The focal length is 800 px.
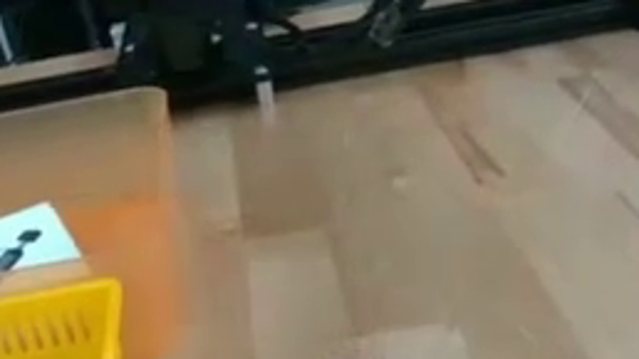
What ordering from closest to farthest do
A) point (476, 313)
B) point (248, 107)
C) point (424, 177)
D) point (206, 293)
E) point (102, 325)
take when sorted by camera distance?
point (102, 325) < point (476, 313) < point (206, 293) < point (424, 177) < point (248, 107)

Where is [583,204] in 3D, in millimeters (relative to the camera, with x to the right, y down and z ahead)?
(140, 14, 437)

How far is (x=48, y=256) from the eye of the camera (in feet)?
1.395

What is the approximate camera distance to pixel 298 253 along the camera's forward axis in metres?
0.429

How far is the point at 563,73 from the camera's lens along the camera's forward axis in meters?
0.588

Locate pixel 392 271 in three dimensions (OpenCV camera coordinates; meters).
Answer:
(0.036, 0.047, 0.405)

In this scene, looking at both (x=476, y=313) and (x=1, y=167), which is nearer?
(x=476, y=313)

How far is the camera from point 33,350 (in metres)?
0.333

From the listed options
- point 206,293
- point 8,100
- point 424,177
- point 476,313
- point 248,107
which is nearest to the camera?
point 476,313

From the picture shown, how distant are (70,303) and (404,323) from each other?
150 mm

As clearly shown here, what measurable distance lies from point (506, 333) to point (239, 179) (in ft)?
0.706

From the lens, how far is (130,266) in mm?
343

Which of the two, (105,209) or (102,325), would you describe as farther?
(105,209)

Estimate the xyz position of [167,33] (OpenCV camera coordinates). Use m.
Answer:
(-0.114, -0.107, 0.606)

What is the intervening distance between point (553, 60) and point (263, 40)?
218mm

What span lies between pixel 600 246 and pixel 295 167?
194 mm

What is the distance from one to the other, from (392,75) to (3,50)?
0.489 m

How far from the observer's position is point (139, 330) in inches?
14.02

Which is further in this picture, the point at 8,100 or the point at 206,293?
the point at 8,100

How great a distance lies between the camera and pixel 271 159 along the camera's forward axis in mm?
528

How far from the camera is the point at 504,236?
1.379 feet

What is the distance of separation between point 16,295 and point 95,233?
13.7 cm

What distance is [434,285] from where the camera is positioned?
15.39 inches
